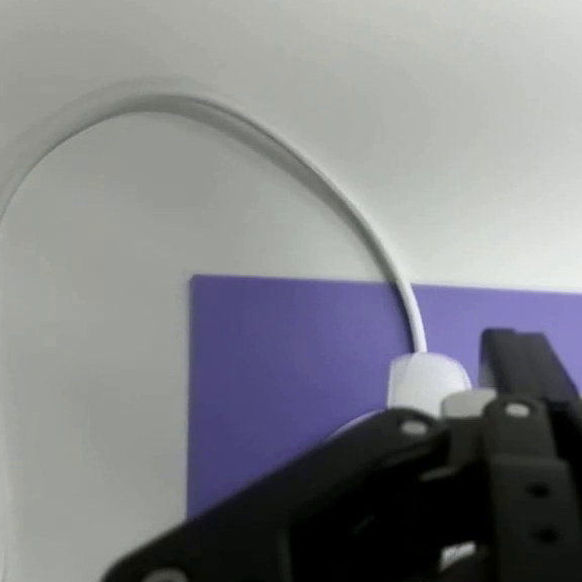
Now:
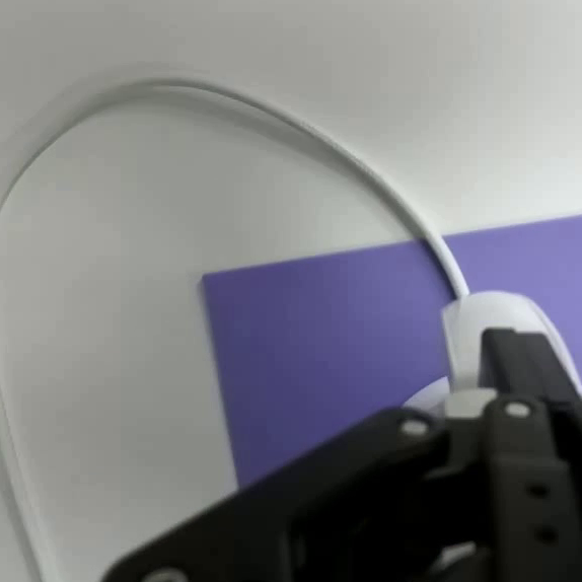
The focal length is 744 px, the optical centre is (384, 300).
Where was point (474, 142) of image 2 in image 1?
[453, 209]
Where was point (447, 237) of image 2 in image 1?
[415, 286]
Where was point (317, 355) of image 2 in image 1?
[279, 365]
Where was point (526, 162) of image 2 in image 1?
[496, 236]
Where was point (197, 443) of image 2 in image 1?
[156, 421]
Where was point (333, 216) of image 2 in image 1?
[317, 247]
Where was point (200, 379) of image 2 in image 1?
[170, 365]
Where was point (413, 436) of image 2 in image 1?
on the gripper
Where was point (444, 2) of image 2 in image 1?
[452, 82]
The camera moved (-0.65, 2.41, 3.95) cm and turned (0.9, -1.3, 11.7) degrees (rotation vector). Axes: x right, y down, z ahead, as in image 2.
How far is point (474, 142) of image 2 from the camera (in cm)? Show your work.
Same point in image 1: (453, 209)
Lens distortion: small
Corrected for the turn = (453, 209) rotated by (-0.9, 1.3, -11.7) degrees = (451, 207)
Parallax in y = 207 - 142 = 65 px
Pixels from centre = 207 - 300 = -93 px
Depth = (focal length * move down - pixels from centre * move ahead) / parallax = (744 * 2.41 - (-93) * 3.95) / 65 = (1793.04 - (-367.35)) / 65 = 2160.39 / 65 = 33.2 cm
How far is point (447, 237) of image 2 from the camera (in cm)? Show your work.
Same point in image 1: (415, 286)
Lens distortion: small
Corrected for the turn = (415, 286) rotated by (-0.9, 1.3, -11.7) degrees = (430, 290)
Parallax in y = 290 - 237 = 53 px
Pixels from centre = 290 - 300 = -10 px
Depth = (focal length * move down - pixels from centre * move ahead) / parallax = (744 * 2.41 - (-10) * 3.95) / 53 = (1793.04 - (-39.5)) / 53 = 1832.54 / 53 = 34.6 cm
